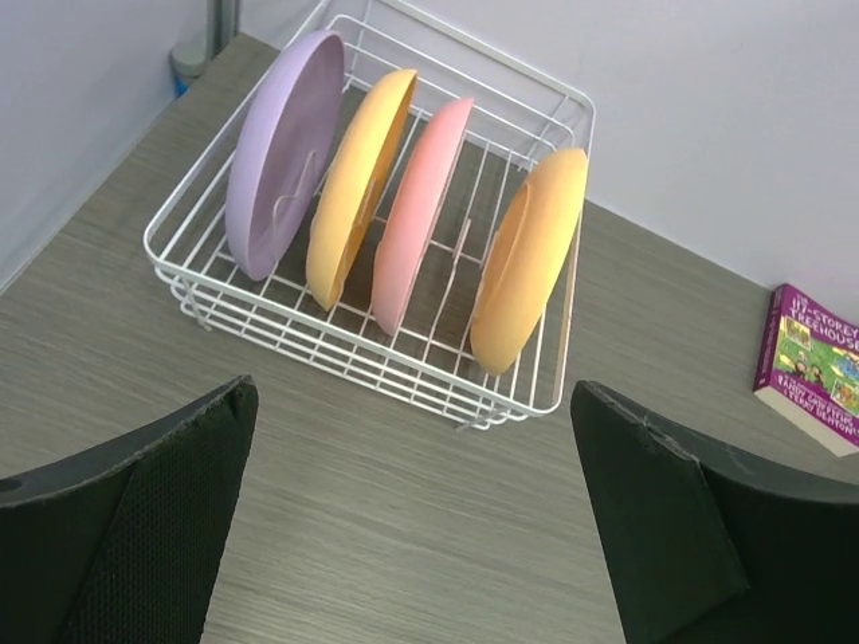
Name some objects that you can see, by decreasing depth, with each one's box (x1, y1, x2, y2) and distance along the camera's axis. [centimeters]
- purple book: [754, 284, 859, 456]; 63.3 cm
- white wire dish rack: [144, 0, 595, 429]; 60.7 cm
- purple plate: [225, 31, 345, 280]; 40.7 cm
- yellow plate: [470, 149, 588, 374]; 35.3 cm
- pink plate: [372, 98, 474, 334]; 33.4 cm
- yellow plate: [306, 70, 417, 310]; 32.4 cm

